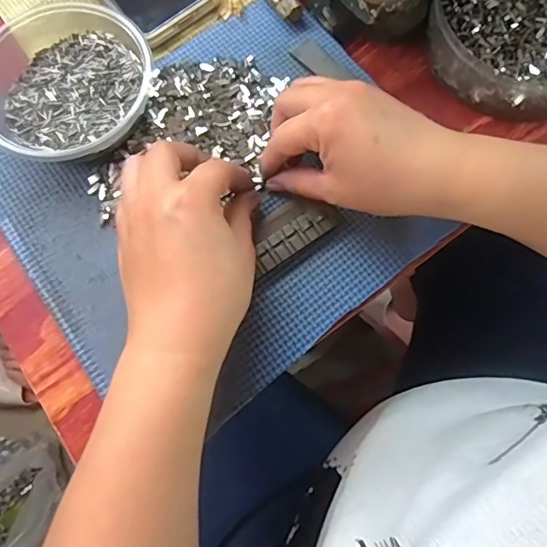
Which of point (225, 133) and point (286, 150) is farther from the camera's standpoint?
point (225, 133)

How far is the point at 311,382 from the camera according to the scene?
105.3cm

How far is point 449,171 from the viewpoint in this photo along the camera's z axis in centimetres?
27.3

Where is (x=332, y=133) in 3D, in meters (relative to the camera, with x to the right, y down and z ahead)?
(0.032, -0.077, 0.274)

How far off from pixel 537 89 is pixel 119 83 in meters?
0.289

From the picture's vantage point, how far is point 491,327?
18.39 inches

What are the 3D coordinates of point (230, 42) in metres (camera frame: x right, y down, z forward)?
(-0.032, -0.176, 0.376)

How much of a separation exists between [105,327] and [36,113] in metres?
0.150

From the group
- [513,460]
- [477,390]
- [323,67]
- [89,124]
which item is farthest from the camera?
[477,390]

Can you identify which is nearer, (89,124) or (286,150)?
(286,150)

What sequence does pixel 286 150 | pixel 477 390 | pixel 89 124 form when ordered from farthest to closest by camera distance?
pixel 477 390 → pixel 89 124 → pixel 286 150

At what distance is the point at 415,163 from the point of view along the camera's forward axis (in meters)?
0.273

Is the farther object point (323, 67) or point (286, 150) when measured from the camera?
point (323, 67)

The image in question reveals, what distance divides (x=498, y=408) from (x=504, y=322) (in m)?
0.101

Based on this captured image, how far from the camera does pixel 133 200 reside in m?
0.286

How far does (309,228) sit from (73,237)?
15.8cm

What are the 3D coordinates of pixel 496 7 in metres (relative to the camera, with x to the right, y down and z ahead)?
(0.170, -0.202, 0.368)

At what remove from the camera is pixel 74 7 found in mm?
334

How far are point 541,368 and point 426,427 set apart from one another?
151mm

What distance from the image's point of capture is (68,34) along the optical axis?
352mm

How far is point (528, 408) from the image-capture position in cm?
36.2

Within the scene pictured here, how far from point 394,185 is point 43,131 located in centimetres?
23.1

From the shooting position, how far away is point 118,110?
0.337 meters
